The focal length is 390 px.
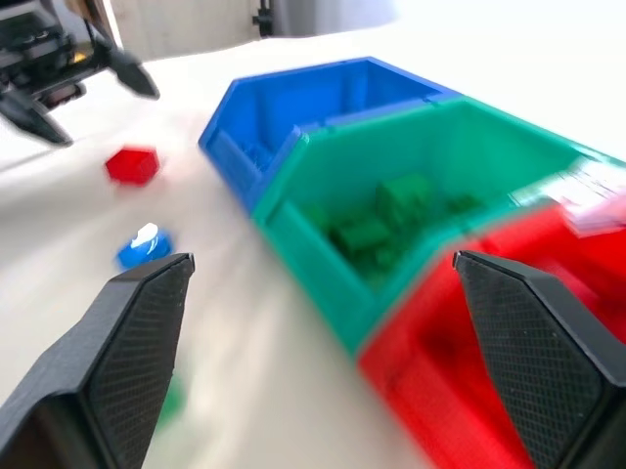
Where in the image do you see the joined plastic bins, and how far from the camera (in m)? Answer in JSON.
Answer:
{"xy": [323, 284], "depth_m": 0.206}

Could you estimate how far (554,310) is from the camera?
67mm

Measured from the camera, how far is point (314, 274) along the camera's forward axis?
21.4cm

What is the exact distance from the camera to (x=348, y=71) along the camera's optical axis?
13.74 inches

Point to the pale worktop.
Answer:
(196, 186)

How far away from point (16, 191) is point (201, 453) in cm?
32.0

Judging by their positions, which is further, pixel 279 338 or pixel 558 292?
pixel 279 338

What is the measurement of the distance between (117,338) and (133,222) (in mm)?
284

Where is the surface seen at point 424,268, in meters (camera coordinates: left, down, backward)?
(-0.046, 0.013, -0.150)

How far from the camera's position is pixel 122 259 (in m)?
0.247

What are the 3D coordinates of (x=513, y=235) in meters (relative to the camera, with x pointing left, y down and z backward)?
(-0.084, 0.001, -0.157)

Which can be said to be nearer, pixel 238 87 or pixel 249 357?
pixel 249 357

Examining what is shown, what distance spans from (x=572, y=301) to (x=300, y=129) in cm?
18.3

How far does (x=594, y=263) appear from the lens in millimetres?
179

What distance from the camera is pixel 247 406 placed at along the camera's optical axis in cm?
19.5

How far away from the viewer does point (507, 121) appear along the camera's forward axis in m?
0.250

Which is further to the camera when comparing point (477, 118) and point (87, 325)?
point (477, 118)

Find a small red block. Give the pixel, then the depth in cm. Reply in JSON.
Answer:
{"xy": [132, 164], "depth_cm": 32.6}

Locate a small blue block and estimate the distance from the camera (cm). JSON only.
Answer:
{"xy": [146, 245], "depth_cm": 25.3}

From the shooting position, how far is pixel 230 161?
29.0 cm

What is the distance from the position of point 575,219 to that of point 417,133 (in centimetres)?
11.6
